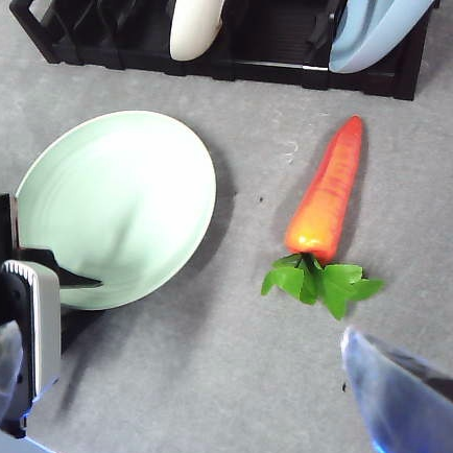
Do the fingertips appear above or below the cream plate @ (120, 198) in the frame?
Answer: In the frame, the fingertips are below the cream plate @ (120, 198).
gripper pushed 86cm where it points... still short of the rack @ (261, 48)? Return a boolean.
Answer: False
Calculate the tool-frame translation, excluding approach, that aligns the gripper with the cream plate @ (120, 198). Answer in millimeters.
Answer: You'd move 62mm left and 46mm down.
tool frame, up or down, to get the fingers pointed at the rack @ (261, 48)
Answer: It's up.
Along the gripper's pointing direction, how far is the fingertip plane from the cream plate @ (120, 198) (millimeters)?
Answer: That'd be 324mm.
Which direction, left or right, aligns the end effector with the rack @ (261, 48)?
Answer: I'm going with right.
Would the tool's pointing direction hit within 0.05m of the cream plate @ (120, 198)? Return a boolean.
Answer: False
